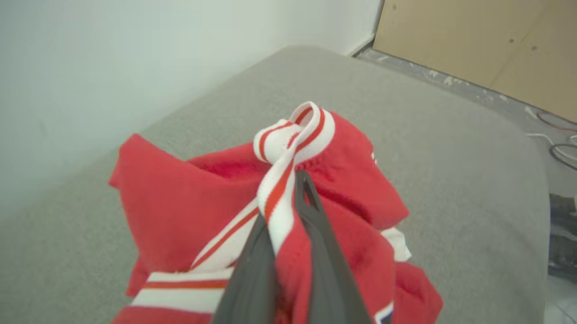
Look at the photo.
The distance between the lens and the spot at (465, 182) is 29cm.
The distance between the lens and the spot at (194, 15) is 40cm.
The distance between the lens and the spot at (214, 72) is 49cm.
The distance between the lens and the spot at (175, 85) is 43cm.
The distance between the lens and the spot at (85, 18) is 28cm.
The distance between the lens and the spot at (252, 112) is 34cm.
